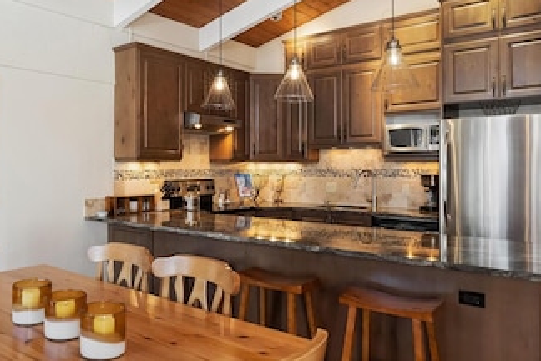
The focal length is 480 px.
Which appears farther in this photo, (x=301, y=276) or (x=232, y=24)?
(x=232, y=24)

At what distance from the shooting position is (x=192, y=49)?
5.01 meters

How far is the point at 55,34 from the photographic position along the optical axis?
3.65 m

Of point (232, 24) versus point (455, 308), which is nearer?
point (455, 308)

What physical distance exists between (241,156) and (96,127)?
1.86m

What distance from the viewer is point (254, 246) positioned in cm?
316

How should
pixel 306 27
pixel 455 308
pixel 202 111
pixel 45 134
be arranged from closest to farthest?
1. pixel 455 308
2. pixel 45 134
3. pixel 202 111
4. pixel 306 27

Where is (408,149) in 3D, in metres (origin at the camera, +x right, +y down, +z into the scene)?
(1.28, -0.30, 4.84)

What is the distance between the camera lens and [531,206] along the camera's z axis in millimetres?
3818

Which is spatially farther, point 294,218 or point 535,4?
point 294,218

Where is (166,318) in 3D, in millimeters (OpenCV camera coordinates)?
(-407, 526, 1798)

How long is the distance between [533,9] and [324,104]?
2.00m

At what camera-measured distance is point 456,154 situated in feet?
13.3

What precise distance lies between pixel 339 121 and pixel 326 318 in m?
2.71

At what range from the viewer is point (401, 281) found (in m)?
2.71

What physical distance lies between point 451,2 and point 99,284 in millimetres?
3803

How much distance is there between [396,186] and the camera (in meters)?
5.36

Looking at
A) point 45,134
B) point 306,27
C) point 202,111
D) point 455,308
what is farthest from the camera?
point 306,27

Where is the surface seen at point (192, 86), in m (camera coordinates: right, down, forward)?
(-0.80, -0.95, 4.72)

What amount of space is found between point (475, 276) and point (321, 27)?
12.5 feet

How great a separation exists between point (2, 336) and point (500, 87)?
4031 millimetres

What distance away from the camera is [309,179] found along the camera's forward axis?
19.4 ft

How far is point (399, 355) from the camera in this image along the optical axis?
2786mm
